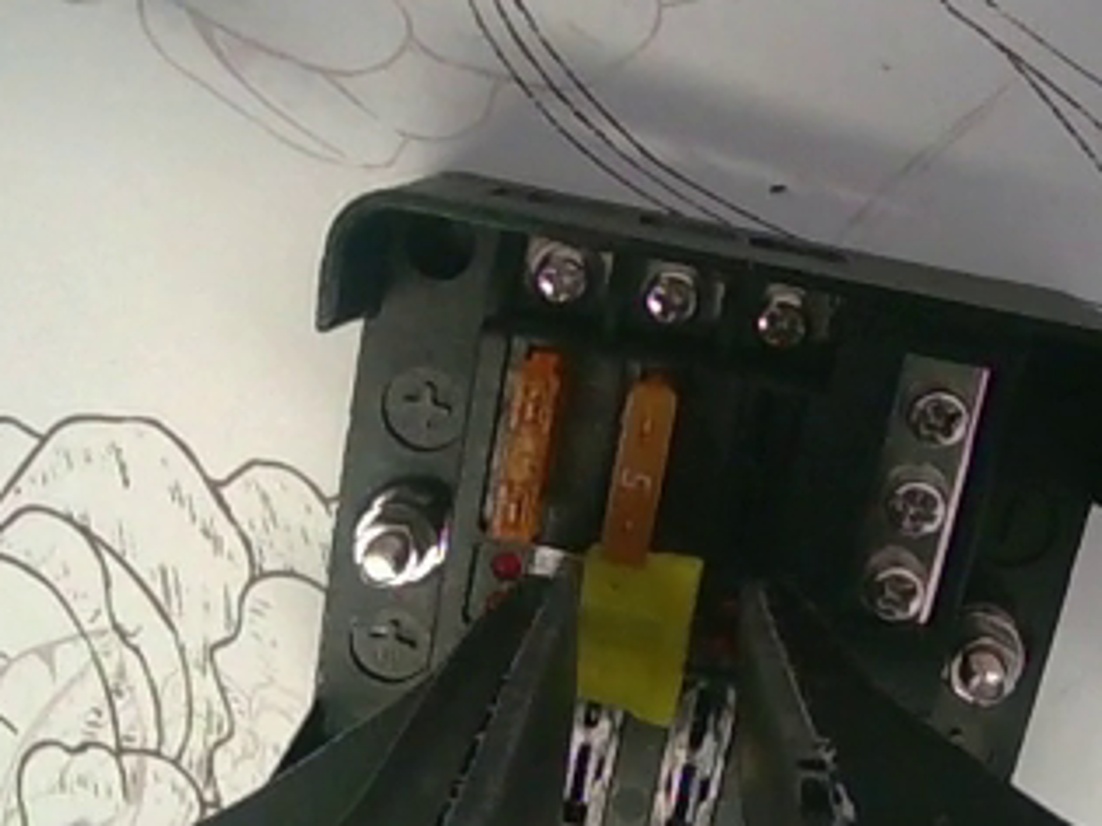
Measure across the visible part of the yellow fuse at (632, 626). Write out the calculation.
Real size ≈ 1.7 cm
Endpoints: (619, 708), (643, 563)
Size in the image = √((643 − 619)² + (708 − 563)²) = 147 px
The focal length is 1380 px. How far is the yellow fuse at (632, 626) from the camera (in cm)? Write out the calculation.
Depth = focal length × real size ÷ size in the image = 1380 × 1.7 ÷ 147 = 16.0 cm
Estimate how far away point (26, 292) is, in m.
0.173
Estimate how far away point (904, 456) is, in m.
0.148
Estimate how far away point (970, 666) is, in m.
0.156
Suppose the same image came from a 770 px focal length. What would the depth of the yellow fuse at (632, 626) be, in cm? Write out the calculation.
Depth = focal length × real size ÷ size in the image = 770 × 1.7 ÷ 147 = 8.9 cm
